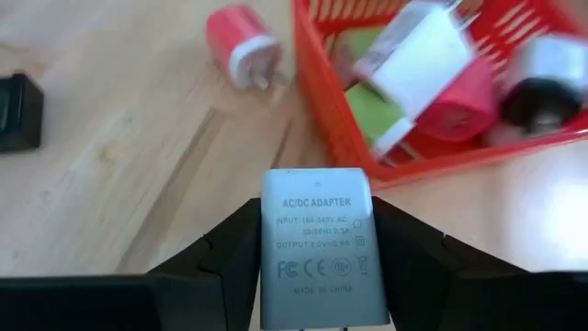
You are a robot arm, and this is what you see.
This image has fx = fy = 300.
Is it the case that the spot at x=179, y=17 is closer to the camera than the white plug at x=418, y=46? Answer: no
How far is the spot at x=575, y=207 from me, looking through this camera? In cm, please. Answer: 17.5 cm.
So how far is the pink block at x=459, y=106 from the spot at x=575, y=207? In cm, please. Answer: Close to 10.2 cm.
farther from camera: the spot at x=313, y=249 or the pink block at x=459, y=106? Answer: That's the pink block at x=459, y=106.
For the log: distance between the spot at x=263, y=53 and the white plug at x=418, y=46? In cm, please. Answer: Best guess: 7.7 cm.
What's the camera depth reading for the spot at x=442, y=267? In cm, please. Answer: Depth: 6.1 cm.
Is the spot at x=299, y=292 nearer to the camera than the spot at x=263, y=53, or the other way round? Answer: The spot at x=299, y=292 sits closer.
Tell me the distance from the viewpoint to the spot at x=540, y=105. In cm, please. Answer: It's 13.8 cm away.
